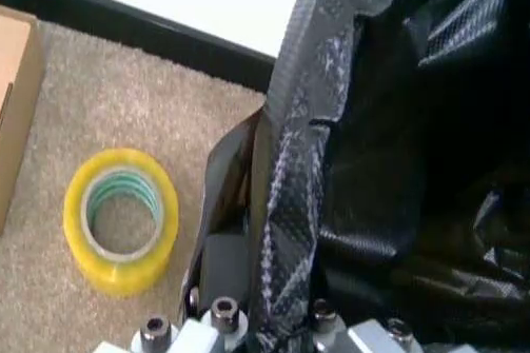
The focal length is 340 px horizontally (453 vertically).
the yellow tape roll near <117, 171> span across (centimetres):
12.0
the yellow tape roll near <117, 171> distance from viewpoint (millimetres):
391
